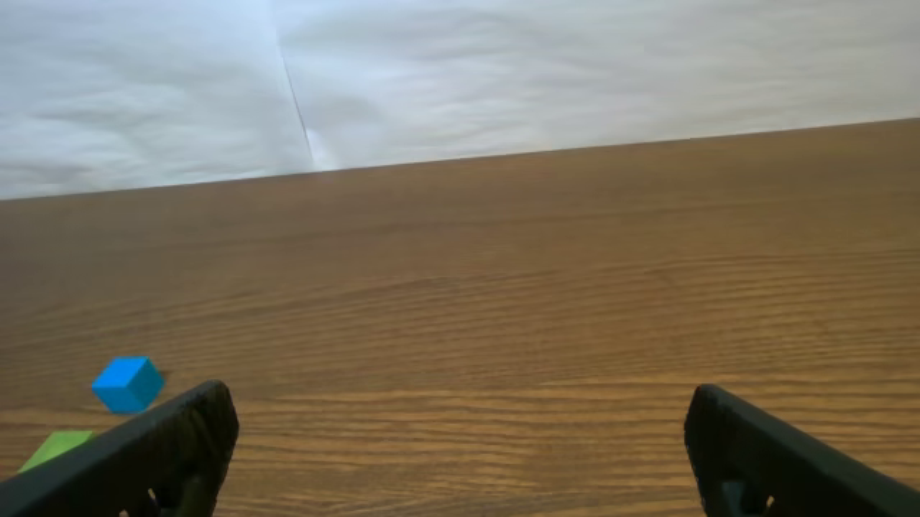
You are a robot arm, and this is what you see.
| gripper approach offset of the blue cube located at column 130, row 381 | 0.161 m. |
| pre-approach end effector alignment for the green cube located at column 65, row 437 | 0.235 m left; 0.148 m down. |
| fingers to the green cube located at column 65, row 437 forward along the gripper's axis | 0.117 m. |
| the blue cube located at column 130, row 381 horizontal side vs hand | Left. |
